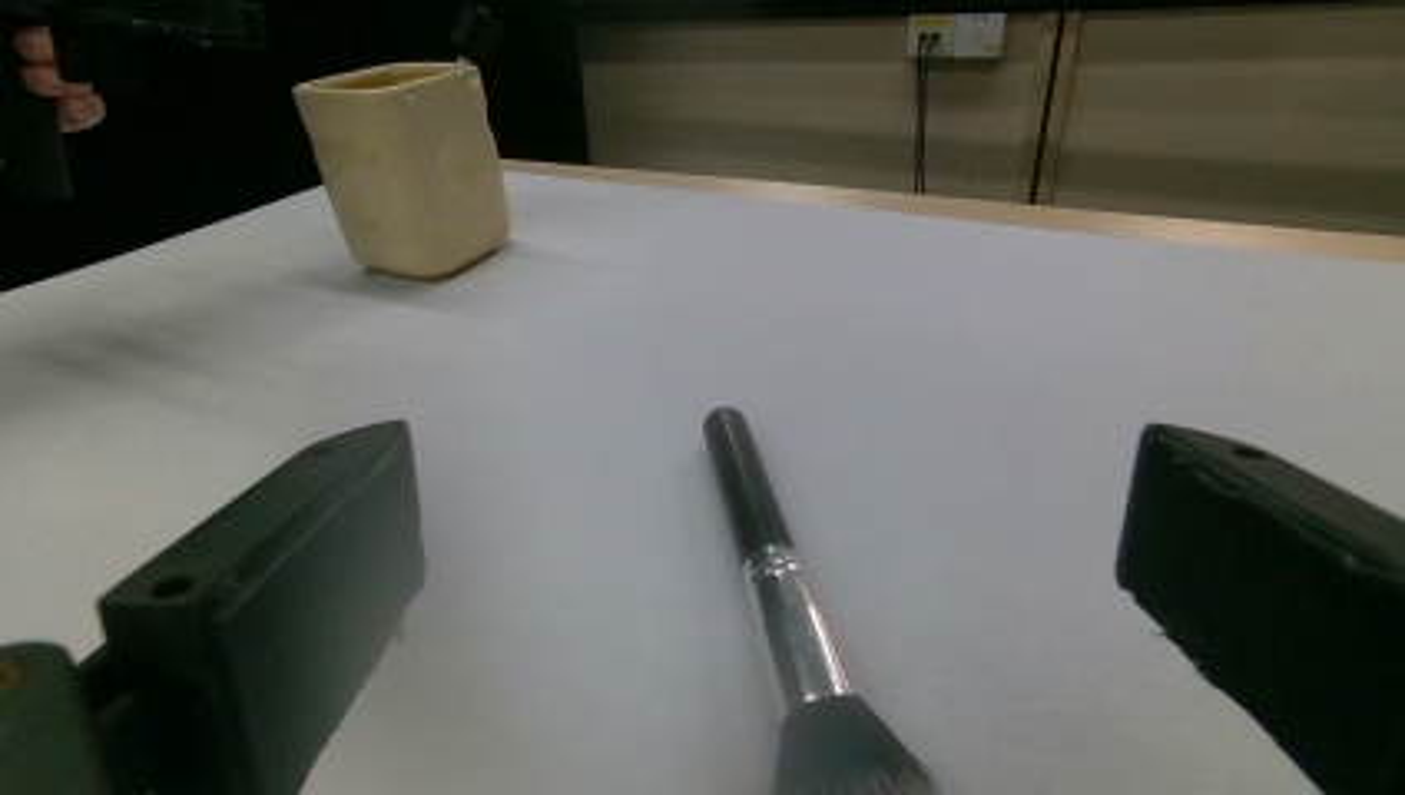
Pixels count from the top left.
Prompt: If the brush at column 846, row 756 should be pushed toward the cup at column 395, row 114, do the fingers go on its left or right side in the camera image?
Response: right

Prompt: If an editor dragged the two together until they overlapped, respecting occlusion by depth, which of the cup at column 395, row 114 or the brush at column 846, row 756 would stay fully visible?
Response: the brush

Prompt: With y measured upward from the image's bottom edge, which of the cup at column 395, row 114 or the brush at column 846, row 756 comes first when sorting by y ascending?
Response: the brush

Prompt: With pixel columns counted from the left edge, is the cup at column 395, row 114's column minus the centre column negative or positive?
Response: negative

Prompt: If the camera fired its flash, would the brush at column 846, row 756 catch more of that light than the cup at column 395, row 114?
Response: yes

Prompt: If a printer prints this photo starting from its top edge, which of the cup at column 395, row 114 or the brush at column 846, row 756 gets printed first?
Response: the cup

